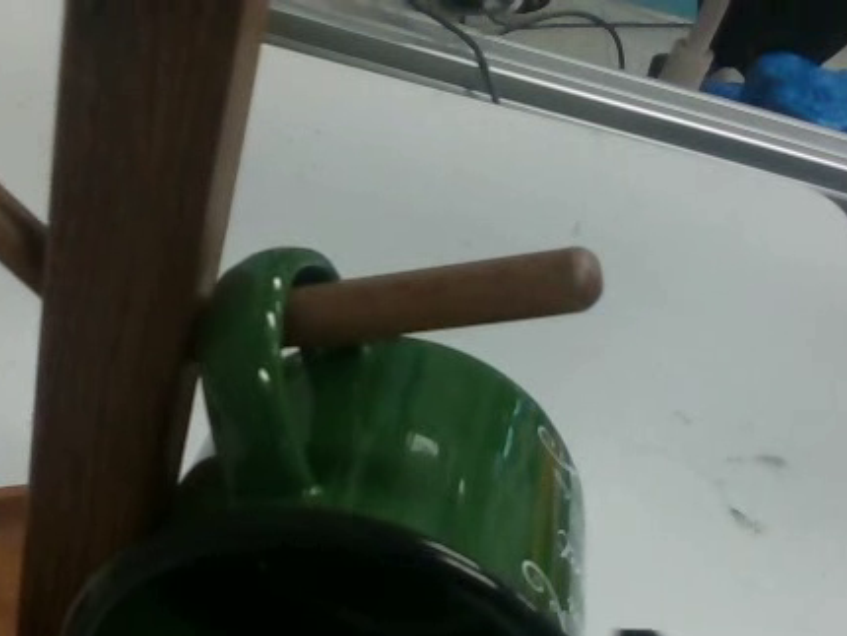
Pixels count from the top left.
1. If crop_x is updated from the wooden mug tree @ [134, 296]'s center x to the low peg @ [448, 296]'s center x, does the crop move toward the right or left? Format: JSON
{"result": "right"}
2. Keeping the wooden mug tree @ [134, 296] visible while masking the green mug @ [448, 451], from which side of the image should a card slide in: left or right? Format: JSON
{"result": "right"}
